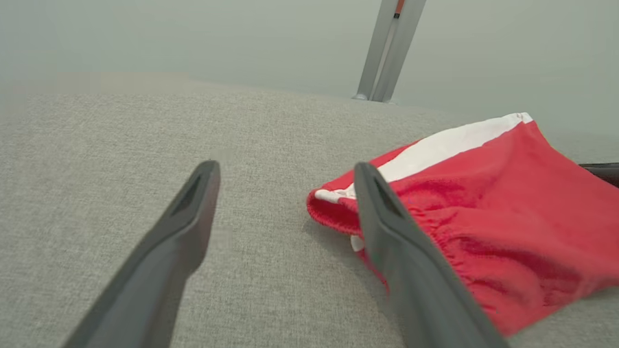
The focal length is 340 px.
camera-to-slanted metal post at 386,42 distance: 68 cm
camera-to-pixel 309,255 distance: 22 cm
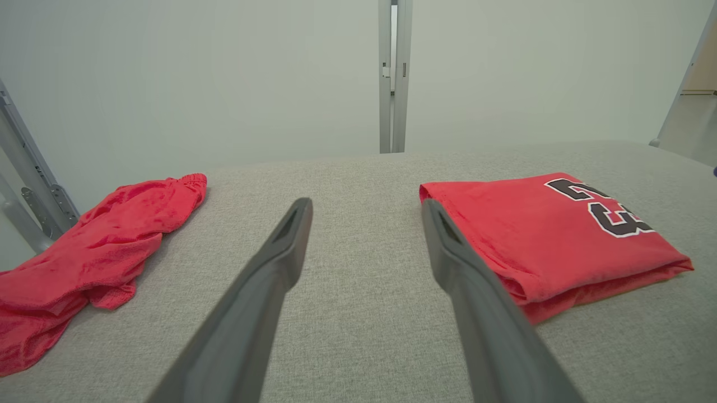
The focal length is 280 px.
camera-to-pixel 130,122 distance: 73 cm
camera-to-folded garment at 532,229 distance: 24 cm
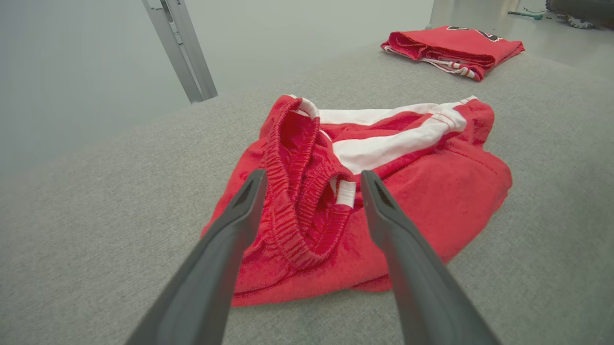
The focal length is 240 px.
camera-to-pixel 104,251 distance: 18 cm
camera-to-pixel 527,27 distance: 175 cm
